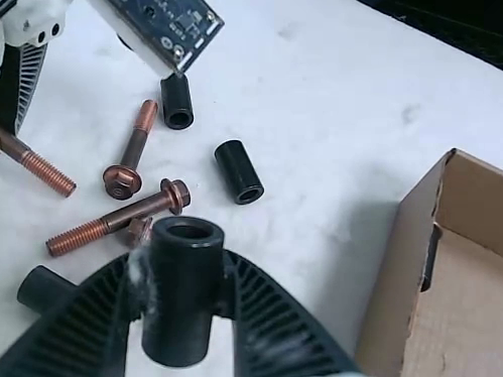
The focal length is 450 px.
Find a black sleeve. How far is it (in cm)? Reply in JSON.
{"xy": [178, 297], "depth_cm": 11.9}
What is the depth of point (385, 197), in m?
0.291
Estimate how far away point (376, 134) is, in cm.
32.5
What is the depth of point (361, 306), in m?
0.241
